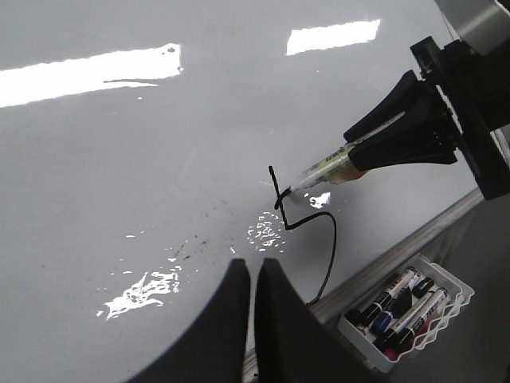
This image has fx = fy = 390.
Relative to the gripper, how far over to the left or right is the whiteboard at 120,159? (Unit: m)
Answer:
left: 0.091 m
With depth held fixed, what translation aligns the gripper with the white tray at 360,347? (Unit: m)
Answer:
right: 0.137 m and down: 0.306 m
Advance the TCP 0.1 m along its approach direction: would it remain short of the white tray at 360,347?
Answer:
yes
If the hand keeps moving straight where it points, how far until the fingertips are level with the whiteboard at 120,159? (Unit: m)
Answer:
0.164 m
